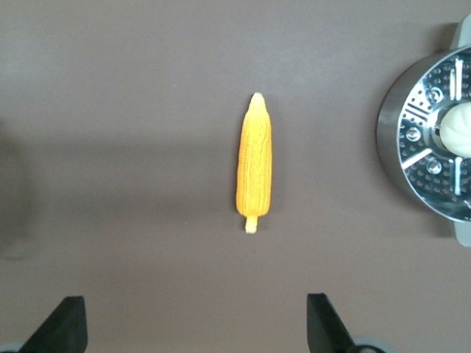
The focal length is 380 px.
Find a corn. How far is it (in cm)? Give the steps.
Pixel: (253, 195)
Endpoints: (252, 233), (257, 92)
Apparent size = √((257 − 252)² + (233 − 92)²) = 141 px
Real size ≈ 21.0 cm
Distance = focal length × real size ÷ apparent size = 380 × 21.0 ÷ 141 = 56.6 cm
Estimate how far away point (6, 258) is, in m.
0.627
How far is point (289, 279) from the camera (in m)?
0.604
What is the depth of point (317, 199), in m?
0.579
